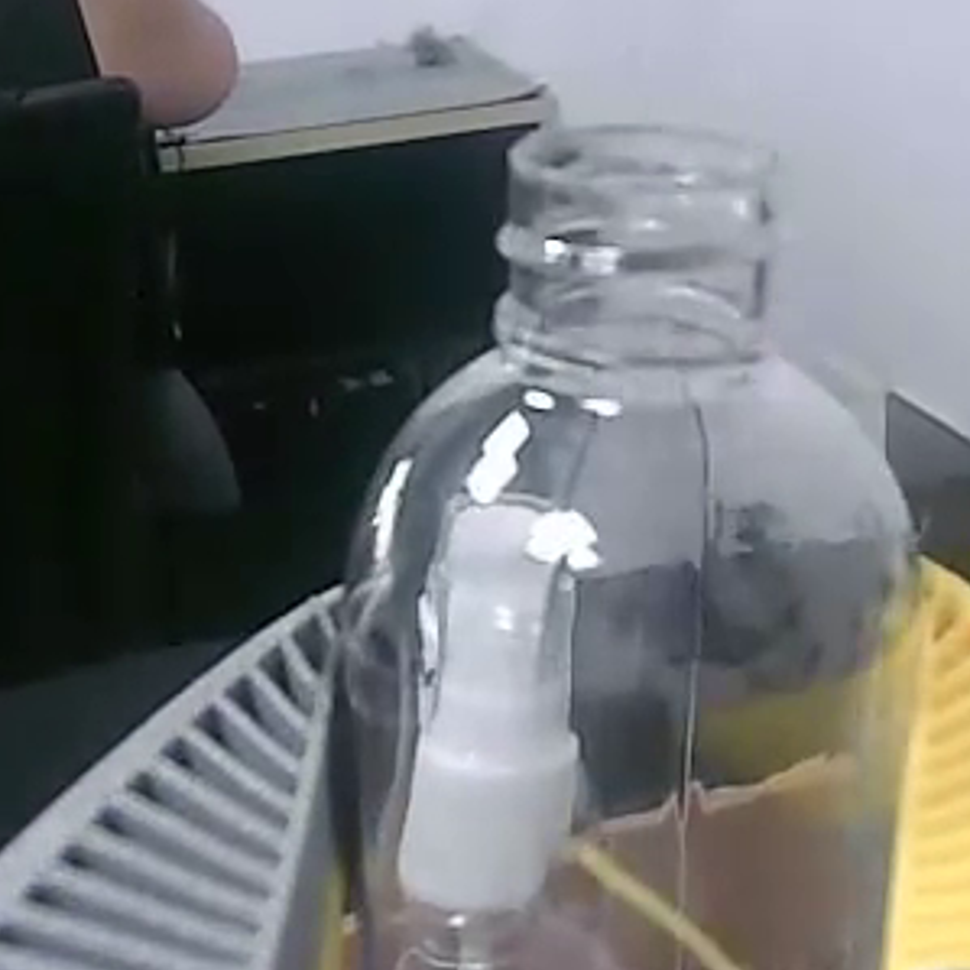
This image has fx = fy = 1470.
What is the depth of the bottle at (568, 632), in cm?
10.6
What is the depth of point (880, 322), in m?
1.587
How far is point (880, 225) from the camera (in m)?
1.534
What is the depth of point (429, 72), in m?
1.723
